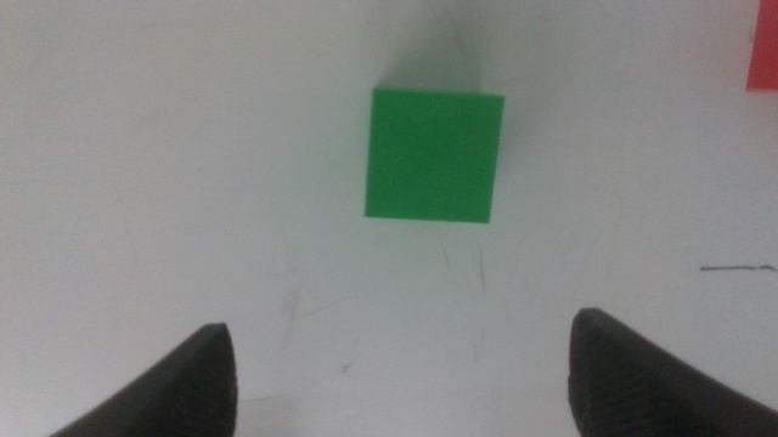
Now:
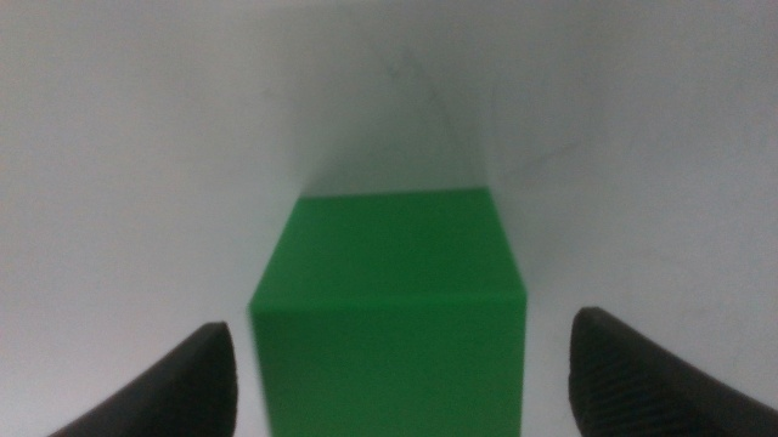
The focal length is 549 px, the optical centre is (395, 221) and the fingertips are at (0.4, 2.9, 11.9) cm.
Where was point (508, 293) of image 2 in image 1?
[492, 93]
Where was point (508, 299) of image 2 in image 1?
[492, 96]
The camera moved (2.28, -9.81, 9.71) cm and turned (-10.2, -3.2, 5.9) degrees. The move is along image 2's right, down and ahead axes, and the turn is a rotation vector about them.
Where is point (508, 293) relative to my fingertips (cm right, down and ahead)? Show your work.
In image 1: (492, 93)
Lens distortion: small
Corrected for the turn = (492, 93) rotated by (10.2, 3.2, -5.9) degrees = (511, -30)
Parallax in y = -30 - 293 = -323 px
Pixels from centre = -30 - 221 = -251 px
Depth = (focal length * move down - pixels from centre * move ahead) / parallax = (549 * (-9.81) - (-251) * 9.71) / (-323) = (-5385.69 - (-2437.21)) / (-323) = -2948.48 / (-323) = 9.1 cm
Right of the camera = (x - centre x) * depth / focal length = (508 - 395) * 9.1 / 549 = 1.9 cm
Down from the camera = (y - centre y) * depth / focal length = (293 - 221) * 9.1 / 549 = 1.2 cm
Offset = (right, down, depth) - fingertips = (1.9, 1.2, 9.1) - (0.4, 2.9, 11.9) = (1.5, -1.7, -2.8) cm
Would closing now pinch that exact spot? no
